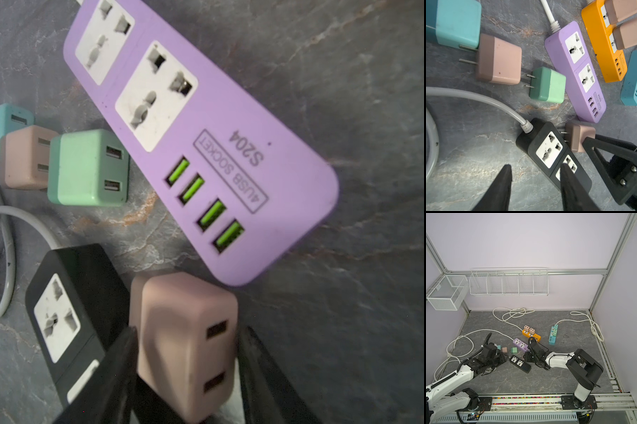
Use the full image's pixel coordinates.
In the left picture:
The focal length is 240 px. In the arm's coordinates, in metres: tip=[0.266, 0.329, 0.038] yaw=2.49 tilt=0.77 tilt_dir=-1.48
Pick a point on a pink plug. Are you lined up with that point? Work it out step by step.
Pink plug: pixel (186, 341)
Going straight down, the gripper lands at: (184, 340)
Offset right in the picture ≈ 0.008 m
Offset up in the picture ≈ 0.006 m
Picture right, in the arm's axes = (cos(yaw), sin(yaw)) = (cos(2.49), sin(2.49)) = (-0.795, 0.606)
Picture up, in the arm's axes = (-sin(yaw), cos(yaw)) = (-0.606, -0.795)
Move = offset right * picture right + offset up * picture up = 0.008 * (-0.795, 0.606) + 0.006 * (-0.606, -0.795) = (-0.010, 0.000) m
Target = tip + move = (0.266, 0.329) + (-0.010, 0.000) = (0.256, 0.329) m
Distance to move = sqrt((-0.010)^2 + 0.000^2) = 0.010 m
Lined up (within 0.02 m)? 0.010 < 0.02, so yes
